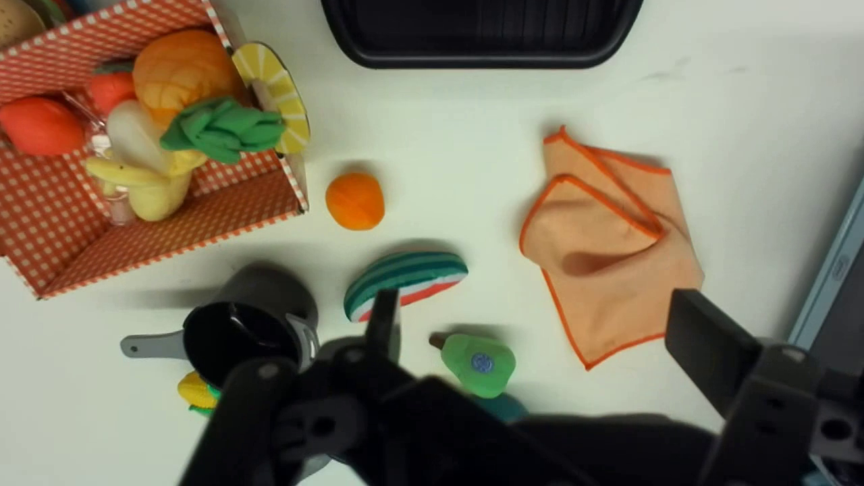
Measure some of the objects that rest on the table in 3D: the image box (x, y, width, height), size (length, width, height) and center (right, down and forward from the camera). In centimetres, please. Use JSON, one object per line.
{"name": "orange fruit toy", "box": [325, 173, 60, 58], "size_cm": [5.2, 4.7, 4.5], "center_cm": [-7.2, -4.4, 46.7]}

